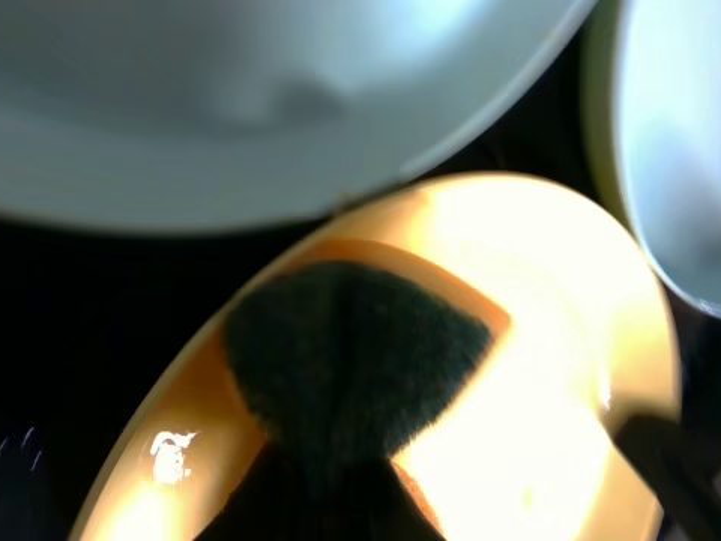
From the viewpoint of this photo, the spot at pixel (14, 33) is 0.071 meters away.
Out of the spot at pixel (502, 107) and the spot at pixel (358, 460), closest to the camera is the spot at pixel (358, 460).
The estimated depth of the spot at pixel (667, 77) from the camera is 0.149 meters.
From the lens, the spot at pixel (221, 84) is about 0.090 meters away.
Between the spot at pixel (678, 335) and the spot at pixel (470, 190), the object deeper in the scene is the spot at pixel (678, 335).
